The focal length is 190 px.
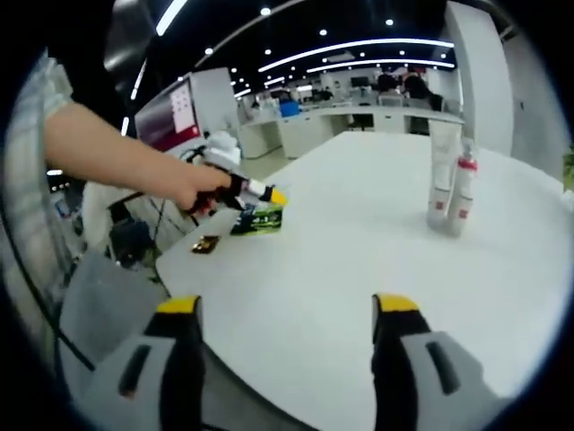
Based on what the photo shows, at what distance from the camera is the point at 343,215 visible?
363mm

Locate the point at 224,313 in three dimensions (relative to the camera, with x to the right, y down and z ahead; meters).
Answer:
(-0.090, 0.143, 0.232)

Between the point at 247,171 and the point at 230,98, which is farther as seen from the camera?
the point at 230,98

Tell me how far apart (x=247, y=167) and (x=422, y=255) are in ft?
11.19

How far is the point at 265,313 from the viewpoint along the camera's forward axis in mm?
224

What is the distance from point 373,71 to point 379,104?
9.153ft

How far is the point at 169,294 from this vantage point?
0.910 ft

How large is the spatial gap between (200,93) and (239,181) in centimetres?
458.1

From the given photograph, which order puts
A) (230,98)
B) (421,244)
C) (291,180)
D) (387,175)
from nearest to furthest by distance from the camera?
1. (421,244)
2. (387,175)
3. (291,180)
4. (230,98)

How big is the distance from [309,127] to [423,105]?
6.861ft

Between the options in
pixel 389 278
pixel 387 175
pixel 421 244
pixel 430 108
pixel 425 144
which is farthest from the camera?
pixel 430 108

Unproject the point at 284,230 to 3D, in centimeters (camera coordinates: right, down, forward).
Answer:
(-0.5, 3.2, 36.8)

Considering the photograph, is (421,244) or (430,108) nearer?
(421,244)

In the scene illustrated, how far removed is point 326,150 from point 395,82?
140.96 inches

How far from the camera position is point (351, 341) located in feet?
0.55

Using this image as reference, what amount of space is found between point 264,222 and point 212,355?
28.4 cm

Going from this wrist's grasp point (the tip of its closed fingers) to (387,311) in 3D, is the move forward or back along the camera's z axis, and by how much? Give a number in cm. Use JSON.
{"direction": "back", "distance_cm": 5.1}

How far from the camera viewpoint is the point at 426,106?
6.949ft

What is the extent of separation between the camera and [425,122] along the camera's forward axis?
6.456 ft

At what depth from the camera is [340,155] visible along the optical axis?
66.8 cm

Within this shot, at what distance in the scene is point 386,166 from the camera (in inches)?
20.20

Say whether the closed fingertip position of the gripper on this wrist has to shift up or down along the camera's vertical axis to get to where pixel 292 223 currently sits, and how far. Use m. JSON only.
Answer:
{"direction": "up", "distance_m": 0.037}

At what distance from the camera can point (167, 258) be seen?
1.219 ft

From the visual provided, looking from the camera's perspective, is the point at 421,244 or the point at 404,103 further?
the point at 404,103

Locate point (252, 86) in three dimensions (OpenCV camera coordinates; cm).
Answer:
(-100.6, -368.5, 447.1)

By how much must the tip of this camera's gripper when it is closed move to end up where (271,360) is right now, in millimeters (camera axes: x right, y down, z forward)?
(-30, 112, 39)

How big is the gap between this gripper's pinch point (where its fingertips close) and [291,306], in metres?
0.12
